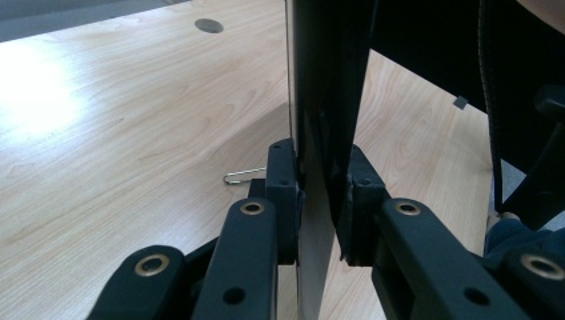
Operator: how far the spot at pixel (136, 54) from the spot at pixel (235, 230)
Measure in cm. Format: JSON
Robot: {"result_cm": 42}
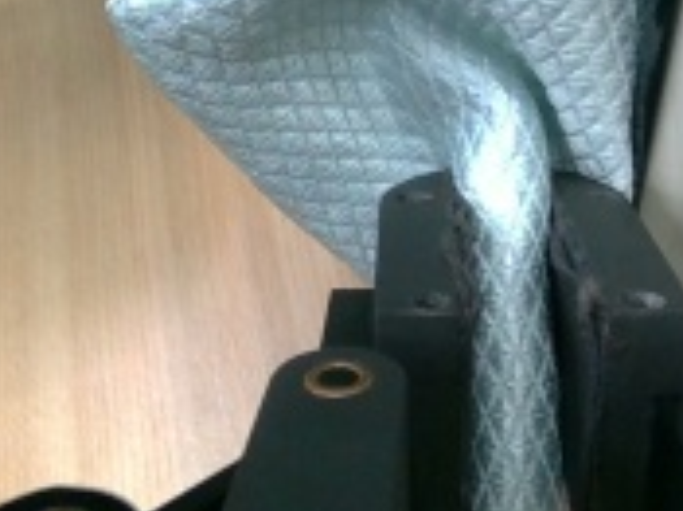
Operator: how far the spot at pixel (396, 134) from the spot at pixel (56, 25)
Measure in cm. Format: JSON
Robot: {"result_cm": 18}
